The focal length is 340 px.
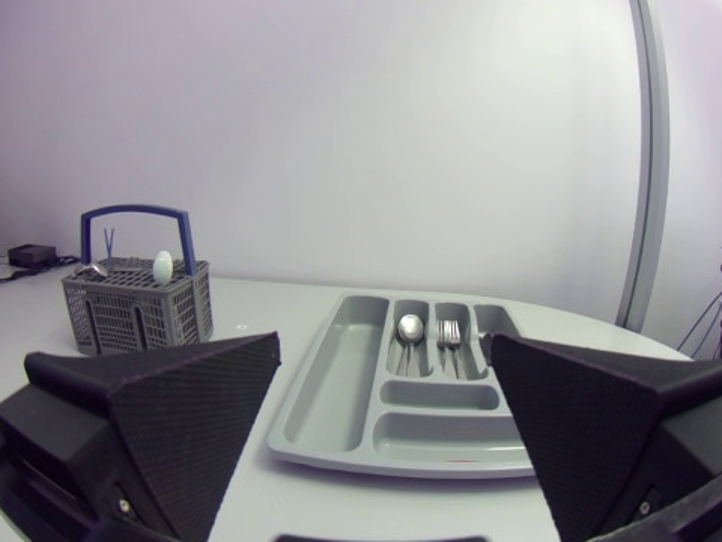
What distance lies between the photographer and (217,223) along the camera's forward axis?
0.812m

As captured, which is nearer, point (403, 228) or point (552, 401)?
point (552, 401)

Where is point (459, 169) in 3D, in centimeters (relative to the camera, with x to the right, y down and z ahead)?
(22.6, -23.4, 74.3)

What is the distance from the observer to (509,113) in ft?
2.286

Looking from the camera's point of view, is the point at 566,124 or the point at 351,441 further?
the point at 566,124

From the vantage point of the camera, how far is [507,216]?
0.761 meters

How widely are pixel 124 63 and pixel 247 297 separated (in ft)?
2.702

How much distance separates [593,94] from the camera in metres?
0.651

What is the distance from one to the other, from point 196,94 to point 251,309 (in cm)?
57.4

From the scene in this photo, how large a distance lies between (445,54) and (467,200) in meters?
0.361

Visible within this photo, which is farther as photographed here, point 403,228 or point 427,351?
point 403,228

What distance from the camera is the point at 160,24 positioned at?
2.202ft

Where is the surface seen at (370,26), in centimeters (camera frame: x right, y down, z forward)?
(1.1, -58.0, 66.5)

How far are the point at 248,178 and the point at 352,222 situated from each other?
0.908 feet

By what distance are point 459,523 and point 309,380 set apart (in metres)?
0.222

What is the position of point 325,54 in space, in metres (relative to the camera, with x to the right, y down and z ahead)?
(-0.093, -0.507, 0.691)

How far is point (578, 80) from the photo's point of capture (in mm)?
648

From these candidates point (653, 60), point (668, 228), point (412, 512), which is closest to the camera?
point (412, 512)

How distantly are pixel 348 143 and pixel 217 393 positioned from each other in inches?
29.48

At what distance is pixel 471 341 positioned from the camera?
478 millimetres

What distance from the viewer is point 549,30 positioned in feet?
2.034

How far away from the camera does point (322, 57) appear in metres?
0.693

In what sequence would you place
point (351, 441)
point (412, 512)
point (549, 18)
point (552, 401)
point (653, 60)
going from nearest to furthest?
point (552, 401) < point (412, 512) < point (351, 441) < point (653, 60) < point (549, 18)
